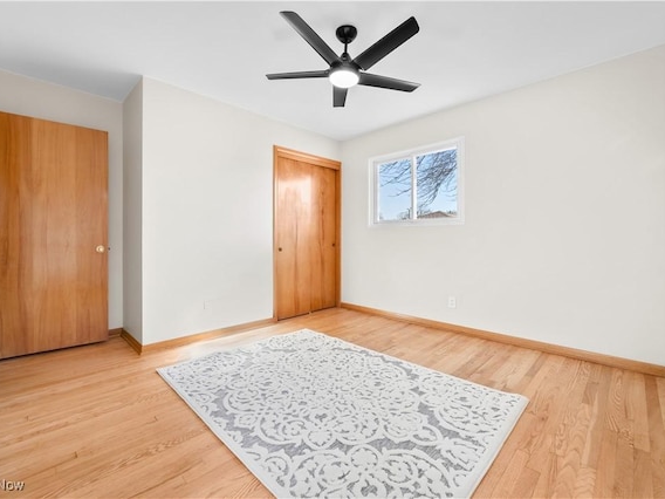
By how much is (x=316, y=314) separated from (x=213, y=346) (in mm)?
1627

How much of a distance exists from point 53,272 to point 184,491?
2.69 metres

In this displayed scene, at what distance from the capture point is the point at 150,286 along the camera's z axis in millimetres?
2878

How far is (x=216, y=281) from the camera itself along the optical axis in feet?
10.9

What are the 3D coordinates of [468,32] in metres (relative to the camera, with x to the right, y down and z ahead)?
(0.98, -1.56, 2.21)

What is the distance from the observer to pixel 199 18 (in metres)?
2.08

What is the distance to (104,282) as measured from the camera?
3137 mm

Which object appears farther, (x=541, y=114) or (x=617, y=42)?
(x=541, y=114)

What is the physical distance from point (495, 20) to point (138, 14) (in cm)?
240

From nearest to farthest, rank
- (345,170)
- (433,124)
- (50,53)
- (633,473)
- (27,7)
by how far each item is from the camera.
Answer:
(633,473)
(27,7)
(50,53)
(433,124)
(345,170)

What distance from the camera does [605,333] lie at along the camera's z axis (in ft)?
8.39

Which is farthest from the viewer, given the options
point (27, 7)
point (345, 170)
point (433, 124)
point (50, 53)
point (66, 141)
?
point (345, 170)

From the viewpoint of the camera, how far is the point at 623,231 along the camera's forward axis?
97.3 inches

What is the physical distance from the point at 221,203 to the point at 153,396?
198 cm

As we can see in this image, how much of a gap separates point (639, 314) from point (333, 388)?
8.12 feet

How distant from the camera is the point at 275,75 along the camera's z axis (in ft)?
7.49

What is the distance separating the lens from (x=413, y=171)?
13.0 feet

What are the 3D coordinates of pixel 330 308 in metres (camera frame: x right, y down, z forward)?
(-0.02, 0.91, 4.72)

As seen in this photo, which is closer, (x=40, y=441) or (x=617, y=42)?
(x=40, y=441)

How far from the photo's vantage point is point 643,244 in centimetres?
240

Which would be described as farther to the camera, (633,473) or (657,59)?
(657,59)

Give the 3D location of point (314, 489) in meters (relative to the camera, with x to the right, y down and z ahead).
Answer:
(-0.08, 1.00, 1.29)

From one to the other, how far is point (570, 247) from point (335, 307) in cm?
307
